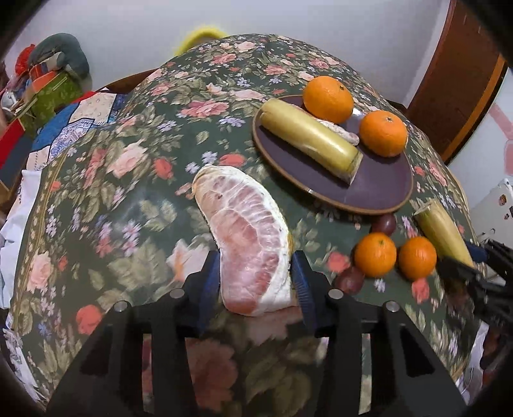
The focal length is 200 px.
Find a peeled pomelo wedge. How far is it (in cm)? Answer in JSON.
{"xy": [250, 237], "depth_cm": 11.7}
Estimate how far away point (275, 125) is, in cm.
17.4
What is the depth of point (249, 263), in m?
0.110
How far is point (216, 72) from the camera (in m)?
0.290
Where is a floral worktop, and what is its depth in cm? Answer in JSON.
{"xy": [128, 192], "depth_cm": 13.3}
